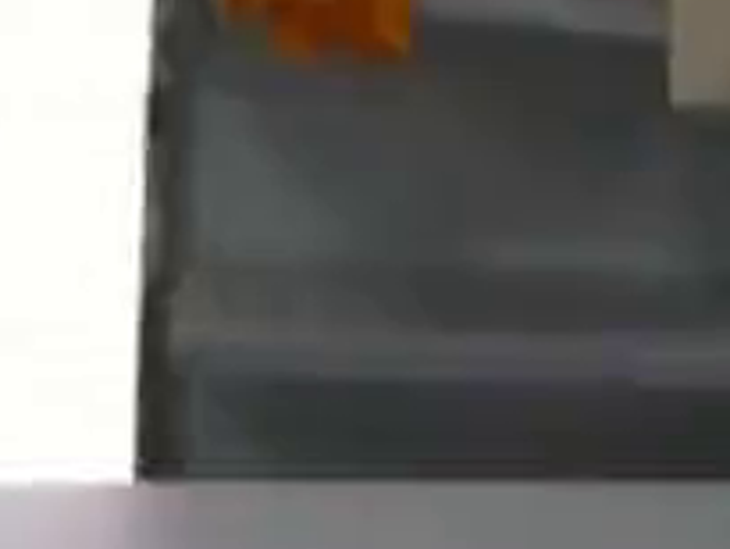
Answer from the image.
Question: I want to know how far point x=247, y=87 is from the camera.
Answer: Approximately 148.8 cm

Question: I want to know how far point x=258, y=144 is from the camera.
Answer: Approximately 150.5 cm

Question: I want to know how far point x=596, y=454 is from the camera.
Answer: Approximately 162.0 cm

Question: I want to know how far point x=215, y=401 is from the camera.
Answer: Approximately 153.6 cm

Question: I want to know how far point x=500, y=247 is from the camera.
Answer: Approximately 157.6 cm

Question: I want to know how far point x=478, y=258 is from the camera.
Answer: Approximately 157.7 cm

